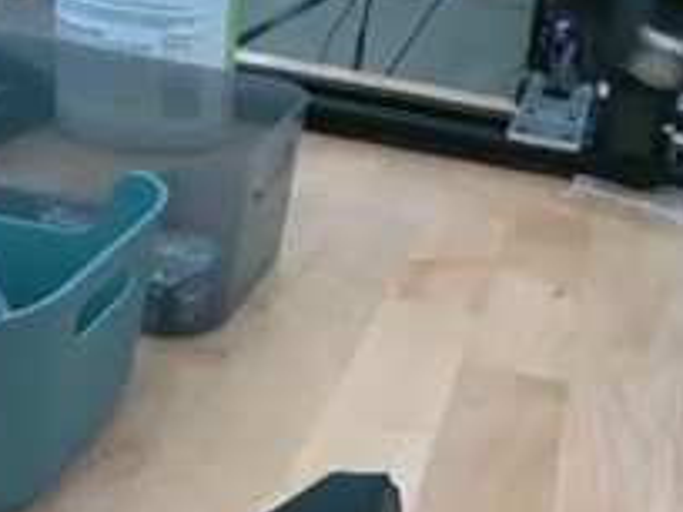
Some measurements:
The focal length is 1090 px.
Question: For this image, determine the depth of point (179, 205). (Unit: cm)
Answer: 44.5

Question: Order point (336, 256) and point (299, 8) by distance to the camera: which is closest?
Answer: point (336, 256)

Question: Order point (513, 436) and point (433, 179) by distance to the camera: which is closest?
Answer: point (513, 436)

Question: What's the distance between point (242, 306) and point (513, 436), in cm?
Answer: 15.0

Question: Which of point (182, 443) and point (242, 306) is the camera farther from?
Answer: point (242, 306)

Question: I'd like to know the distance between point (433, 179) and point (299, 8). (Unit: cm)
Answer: 317.0

